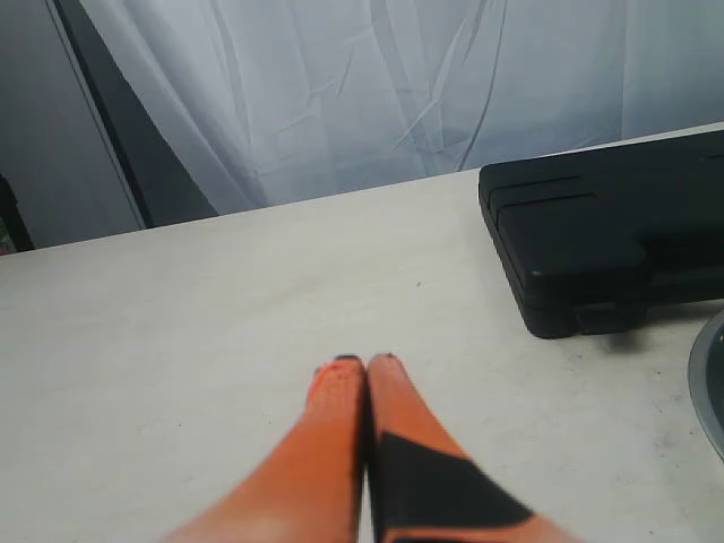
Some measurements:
Point to the case, then give the depth in m. If something is missing from the image, reply "not visible". (611, 233), 0.399 meters
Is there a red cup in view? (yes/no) no
For this image, determine the depth of the point at (207, 416). Tell me briefly. The depth of the point at (207, 416) is 0.406 meters.
